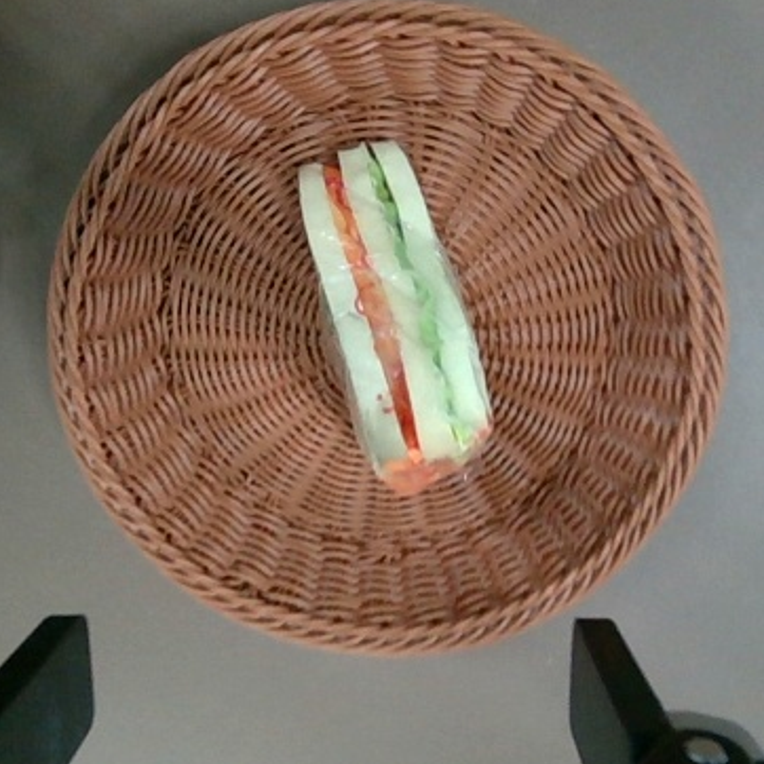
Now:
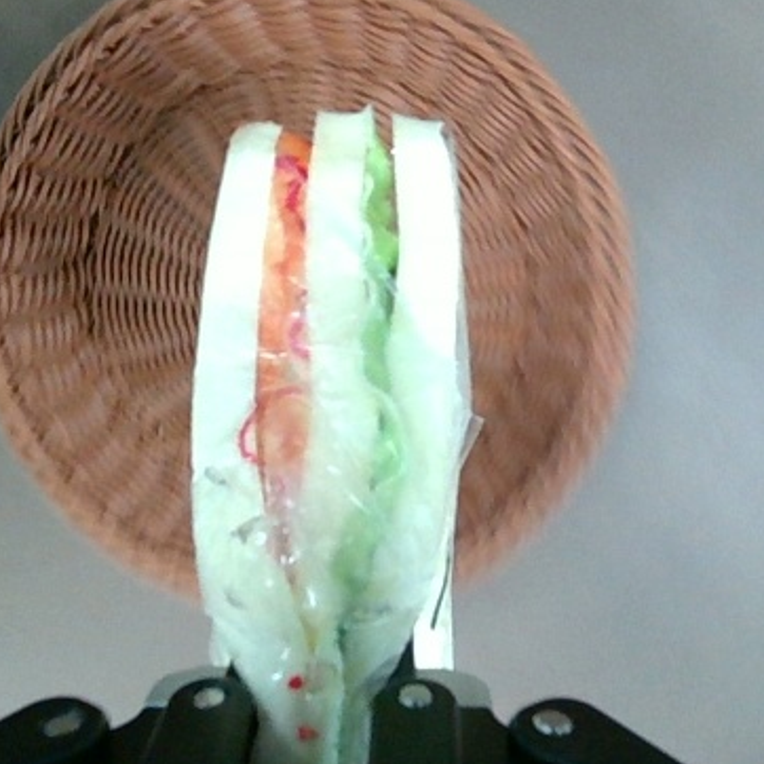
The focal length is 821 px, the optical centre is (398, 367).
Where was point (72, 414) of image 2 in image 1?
[164, 470]
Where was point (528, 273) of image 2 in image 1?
[609, 292]
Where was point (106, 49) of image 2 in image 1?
[180, 108]
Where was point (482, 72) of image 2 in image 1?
[564, 103]
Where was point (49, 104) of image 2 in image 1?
[125, 168]
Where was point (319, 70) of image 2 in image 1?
[386, 106]
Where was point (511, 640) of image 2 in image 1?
hidden
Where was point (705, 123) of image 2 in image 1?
out of view
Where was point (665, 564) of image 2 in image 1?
[752, 560]
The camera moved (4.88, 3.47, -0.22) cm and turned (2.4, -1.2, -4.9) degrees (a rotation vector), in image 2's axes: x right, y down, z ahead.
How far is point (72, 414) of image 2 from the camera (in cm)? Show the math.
Match in image 1: (164, 470)
Lens distortion: small
Corrected for the turn = (164, 470) rotated by (-2.4, 1.2, 4.9) degrees = (172, 485)
Parallax in x = 172 − 72 = 100 px
Pixels from centre = 172 − 398 = -226 px
Depth = (focal length × move right − pixels from centre × move ahead) ÷ parallax = (821 × 4.88 − (-226) × (-0.22)) ÷ 100 = (4006.48 − 49.72) ÷ 100 = 3956.76 ÷ 100 = 39.6 cm
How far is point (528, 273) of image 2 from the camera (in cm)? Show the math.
Match in image 1: (609, 292)
Lens distortion: small
Corrected for the turn = (609, 292) rotated by (-2.4, 1.2, 4.9) degrees = (631, 345)
Parallax in x = 631 − 528 = 103 px
Pixels from centre = 631 − 398 = 233 px
Depth = (focal length × move right − pixels from centre × move ahead) ÷ parallax = (821 × 4.88 − 233 × (-0.22)) ÷ 103 = (4006.48 − (-51.26)) ÷ 103 = 4057.74 ÷ 103 = 39.4 cm
